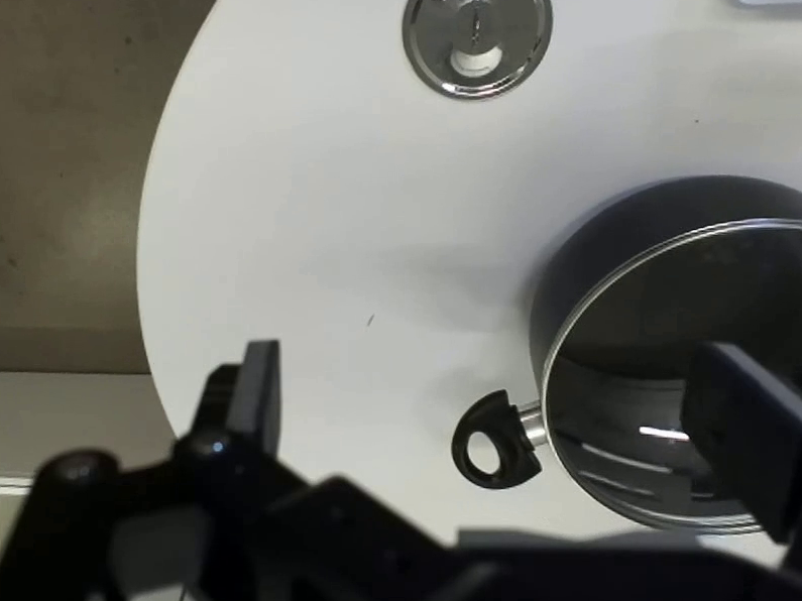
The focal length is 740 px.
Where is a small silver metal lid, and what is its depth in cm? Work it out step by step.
Position in the image: (476, 17)
Endpoints: (404, 24), (551, 24)
Size in pixels = 551 − 404 = 147 px
True size ≈ 10.0 cm
Depth = focal length × true size ÷ size in pixels = 740 × 10.0 ÷ 147 = 50.3 cm
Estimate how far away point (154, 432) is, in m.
1.559
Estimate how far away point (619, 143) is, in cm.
53.9
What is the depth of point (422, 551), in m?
0.086
